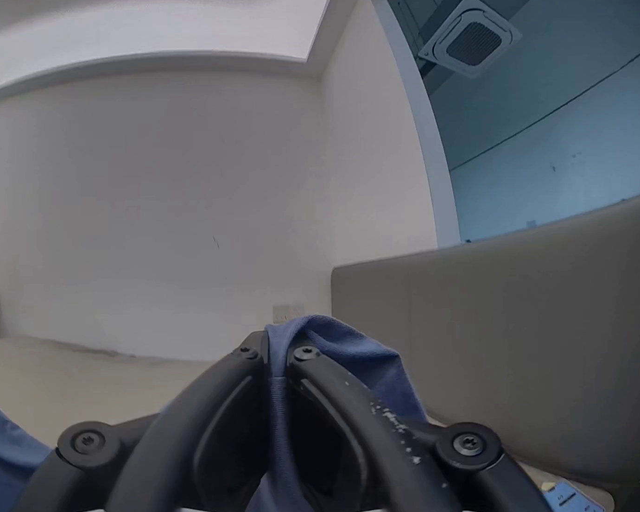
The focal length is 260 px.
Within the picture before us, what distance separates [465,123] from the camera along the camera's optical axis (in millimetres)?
4775

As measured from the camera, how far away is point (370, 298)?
105.1cm

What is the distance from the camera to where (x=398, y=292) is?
85.4 centimetres

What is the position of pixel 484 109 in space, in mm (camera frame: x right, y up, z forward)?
(3524, 2837, 4206)

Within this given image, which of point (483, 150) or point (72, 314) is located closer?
point (72, 314)

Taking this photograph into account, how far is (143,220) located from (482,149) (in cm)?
582.1

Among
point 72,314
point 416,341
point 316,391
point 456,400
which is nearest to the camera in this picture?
point 316,391

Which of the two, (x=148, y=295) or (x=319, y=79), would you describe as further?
(x=319, y=79)

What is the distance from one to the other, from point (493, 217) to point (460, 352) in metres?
5.206

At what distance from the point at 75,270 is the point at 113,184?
567 mm

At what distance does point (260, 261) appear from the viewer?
1430 mm

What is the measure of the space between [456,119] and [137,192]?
6.295 metres

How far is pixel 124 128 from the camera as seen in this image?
1212mm

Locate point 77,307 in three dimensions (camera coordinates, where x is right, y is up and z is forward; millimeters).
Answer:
(-1358, -356, 1056)

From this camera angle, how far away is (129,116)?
1.223 m

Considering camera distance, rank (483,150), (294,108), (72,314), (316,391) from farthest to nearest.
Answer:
(483,150) > (294,108) > (72,314) > (316,391)

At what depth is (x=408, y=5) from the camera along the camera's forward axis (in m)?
2.476

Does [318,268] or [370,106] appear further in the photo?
[318,268]

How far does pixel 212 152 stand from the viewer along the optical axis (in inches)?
54.78

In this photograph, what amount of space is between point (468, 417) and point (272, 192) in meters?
1.404

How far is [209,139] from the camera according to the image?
139.2cm

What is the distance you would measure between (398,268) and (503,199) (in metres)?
4.948

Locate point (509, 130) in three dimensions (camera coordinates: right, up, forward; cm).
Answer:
(369.1, 218.2, 380.5)
